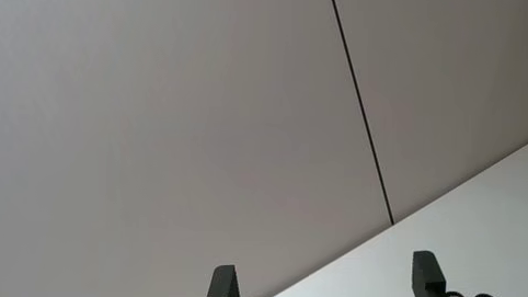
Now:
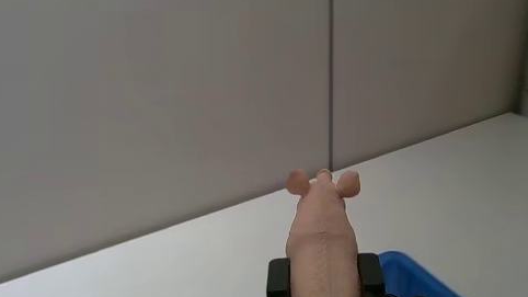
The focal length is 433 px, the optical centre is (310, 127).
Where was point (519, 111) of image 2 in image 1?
out of view
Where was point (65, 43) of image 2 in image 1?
[110, 169]
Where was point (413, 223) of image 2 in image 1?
[485, 268]
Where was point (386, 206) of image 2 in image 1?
[453, 254]
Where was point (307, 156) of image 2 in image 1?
[363, 214]
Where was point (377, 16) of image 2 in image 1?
[401, 61]
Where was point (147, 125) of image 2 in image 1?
[199, 223]
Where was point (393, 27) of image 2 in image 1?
[421, 66]
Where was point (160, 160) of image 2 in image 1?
[218, 252]
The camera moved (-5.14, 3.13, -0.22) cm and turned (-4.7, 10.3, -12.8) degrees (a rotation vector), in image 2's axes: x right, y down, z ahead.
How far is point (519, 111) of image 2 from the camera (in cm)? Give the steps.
Same point in image 1: out of view, so can't triangulate
Depth ≈ 83.4 cm
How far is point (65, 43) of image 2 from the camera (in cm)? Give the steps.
Same point in image 1: (110, 169)
Lens distortion: small
With the camera's turn undone = (110, 169) rotated by (4.7, -10.3, 12.8) degrees = (6, 77)
Parallax in x = 6 - 65 = -59 px
Pixels from centre = 6 - 310 = -304 px
Depth = (focal length × move right - pixels from centre × move ahead) / parallax = (433 × (-5.14) - (-304) × (-0.22)) / (-59) = (-2225.62 - 66.88) / (-59) = -2292.5 / (-59) = 38.9 cm
